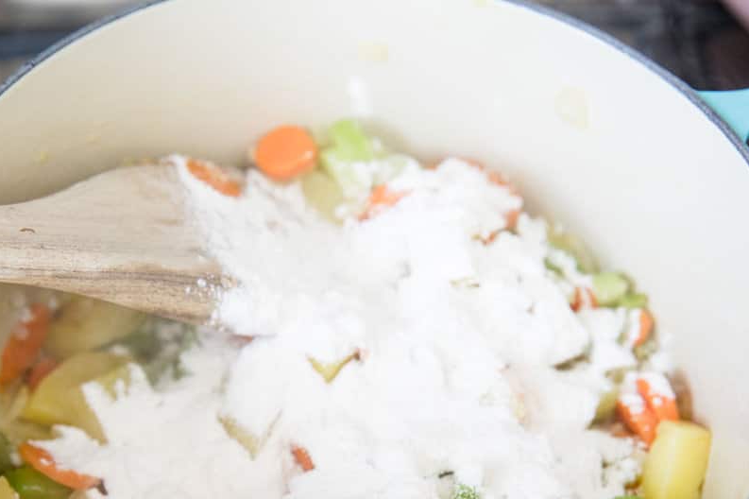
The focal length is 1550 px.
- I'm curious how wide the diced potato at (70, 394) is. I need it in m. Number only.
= 0.023
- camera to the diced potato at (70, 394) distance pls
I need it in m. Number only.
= 0.444
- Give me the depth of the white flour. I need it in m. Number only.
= 0.435
